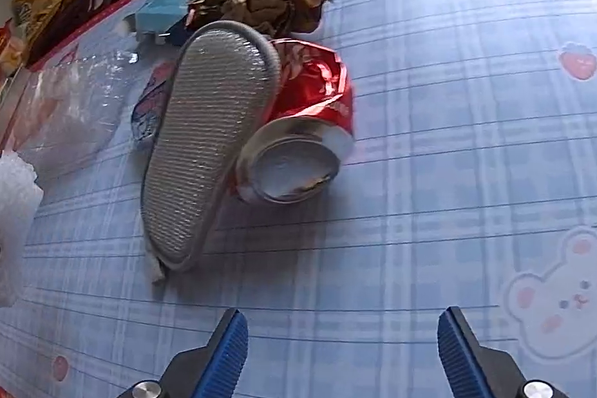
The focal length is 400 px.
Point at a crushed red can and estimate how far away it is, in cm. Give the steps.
Position in the image: (301, 148)
Endpoints: (270, 119), (353, 144)
Span in pixels = √((353 − 270)² + (144 − 119)²) = 87 px
Actual span ≈ 4.4 cm
Depth = focal length × actual span ÷ span in pixels = 400 × 4.4 ÷ 87 = 20.2 cm
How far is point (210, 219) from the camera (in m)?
0.218
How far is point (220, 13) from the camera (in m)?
0.293
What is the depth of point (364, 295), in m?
0.197
